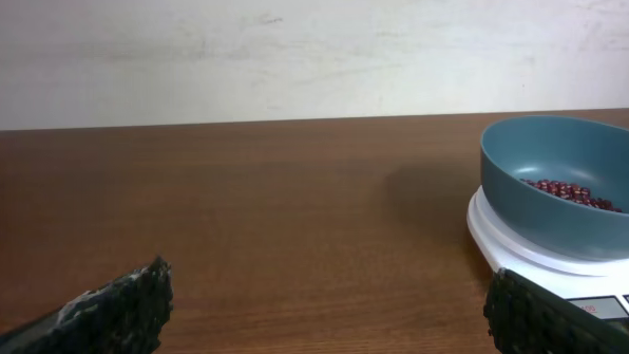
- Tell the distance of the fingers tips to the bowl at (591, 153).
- 37.2 cm
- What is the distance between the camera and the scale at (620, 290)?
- 27.0 cm
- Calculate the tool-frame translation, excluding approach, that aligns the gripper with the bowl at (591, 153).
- right: 26.5 cm / down: 7.2 cm
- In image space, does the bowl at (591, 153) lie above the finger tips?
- yes
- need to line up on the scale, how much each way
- right: 22.7 cm / down: 13.6 cm
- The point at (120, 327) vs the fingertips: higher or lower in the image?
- lower
